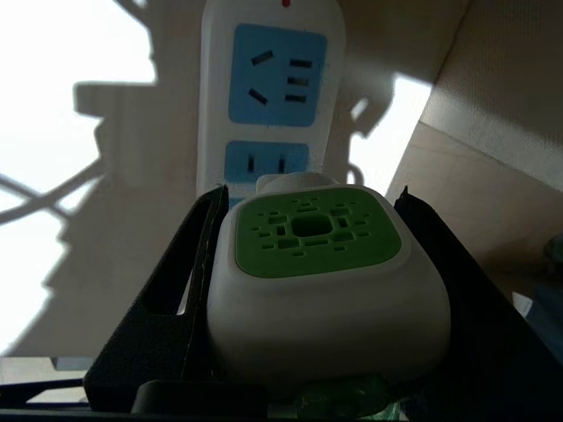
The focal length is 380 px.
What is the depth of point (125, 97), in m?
0.151
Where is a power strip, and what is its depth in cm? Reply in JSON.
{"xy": [273, 40], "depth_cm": 13.3}
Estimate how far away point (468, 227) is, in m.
1.183
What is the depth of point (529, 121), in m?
0.140
